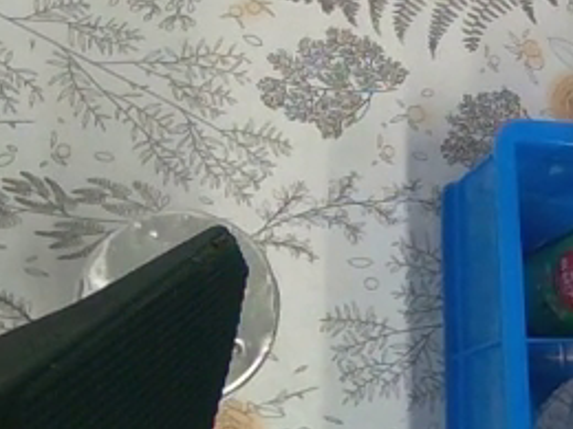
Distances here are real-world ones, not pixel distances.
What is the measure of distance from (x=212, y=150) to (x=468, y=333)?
144mm

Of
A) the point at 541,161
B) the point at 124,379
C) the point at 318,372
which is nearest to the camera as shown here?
the point at 124,379

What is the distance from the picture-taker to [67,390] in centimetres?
10.2

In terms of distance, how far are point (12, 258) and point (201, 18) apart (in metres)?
0.14

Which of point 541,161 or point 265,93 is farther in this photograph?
point 265,93

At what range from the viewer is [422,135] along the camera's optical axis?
48.0cm

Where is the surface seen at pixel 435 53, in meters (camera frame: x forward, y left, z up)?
(0.494, -0.078, 0.085)

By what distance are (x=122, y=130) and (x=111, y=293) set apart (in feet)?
1.11

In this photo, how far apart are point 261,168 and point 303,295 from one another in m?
0.06

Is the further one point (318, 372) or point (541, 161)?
point (318, 372)

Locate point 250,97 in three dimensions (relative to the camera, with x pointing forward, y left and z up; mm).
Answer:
(469, 15, 56)

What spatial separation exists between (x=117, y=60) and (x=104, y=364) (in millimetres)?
367

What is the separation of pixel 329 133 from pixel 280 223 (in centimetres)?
5.1

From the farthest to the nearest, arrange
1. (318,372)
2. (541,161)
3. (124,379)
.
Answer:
(318,372) → (541,161) → (124,379)

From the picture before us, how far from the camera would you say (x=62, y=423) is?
0.331ft

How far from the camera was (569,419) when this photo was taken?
376 millimetres

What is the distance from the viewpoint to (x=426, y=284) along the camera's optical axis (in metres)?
0.46

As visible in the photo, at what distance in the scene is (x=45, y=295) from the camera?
0.43 m

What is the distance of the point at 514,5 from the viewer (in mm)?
510

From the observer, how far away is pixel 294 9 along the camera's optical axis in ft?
1.59

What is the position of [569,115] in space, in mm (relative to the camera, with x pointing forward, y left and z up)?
(499, -153, 53)

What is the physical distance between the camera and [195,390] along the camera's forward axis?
13.6 centimetres

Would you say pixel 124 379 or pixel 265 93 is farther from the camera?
pixel 265 93
